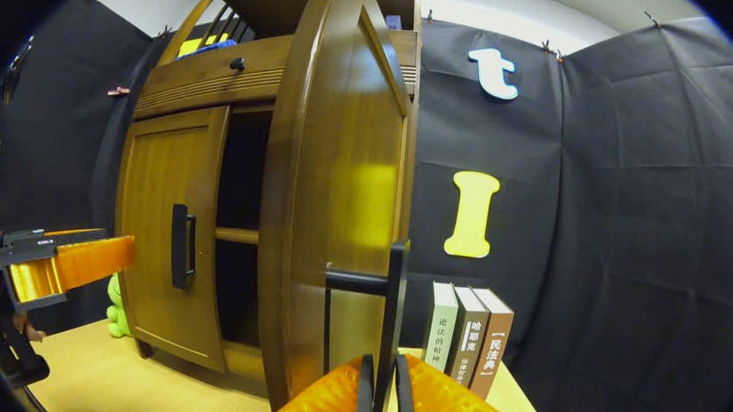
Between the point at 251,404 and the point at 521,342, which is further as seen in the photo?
the point at 521,342

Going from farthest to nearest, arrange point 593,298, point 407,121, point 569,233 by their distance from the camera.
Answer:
point 569,233, point 593,298, point 407,121

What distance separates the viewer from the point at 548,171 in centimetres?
86.7

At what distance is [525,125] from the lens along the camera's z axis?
0.879 meters

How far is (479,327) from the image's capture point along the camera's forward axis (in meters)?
0.393

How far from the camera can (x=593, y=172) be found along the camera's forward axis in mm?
732

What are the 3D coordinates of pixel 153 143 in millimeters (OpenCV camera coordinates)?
(-396, -141, 407)

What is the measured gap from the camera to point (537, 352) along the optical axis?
774mm

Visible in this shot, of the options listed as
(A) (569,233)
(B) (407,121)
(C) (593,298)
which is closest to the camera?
(B) (407,121)

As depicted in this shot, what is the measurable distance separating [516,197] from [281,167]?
935 millimetres

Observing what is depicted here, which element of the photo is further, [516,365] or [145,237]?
[516,365]

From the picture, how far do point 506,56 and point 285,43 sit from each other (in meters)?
0.941

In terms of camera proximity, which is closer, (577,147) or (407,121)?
(407,121)

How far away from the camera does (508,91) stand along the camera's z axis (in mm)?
881

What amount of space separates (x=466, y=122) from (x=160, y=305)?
3.364 ft

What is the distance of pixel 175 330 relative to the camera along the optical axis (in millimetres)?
392

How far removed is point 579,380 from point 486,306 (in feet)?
2.240

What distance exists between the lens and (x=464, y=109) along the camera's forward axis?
0.893m

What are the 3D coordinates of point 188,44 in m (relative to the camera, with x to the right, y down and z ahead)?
(-0.577, -0.607, 0.642)

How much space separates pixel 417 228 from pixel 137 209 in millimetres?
774

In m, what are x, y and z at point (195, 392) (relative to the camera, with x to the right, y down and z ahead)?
(-0.348, 0.402, 0.365)

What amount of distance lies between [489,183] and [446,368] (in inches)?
26.77

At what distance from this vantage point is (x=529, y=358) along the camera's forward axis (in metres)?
0.802
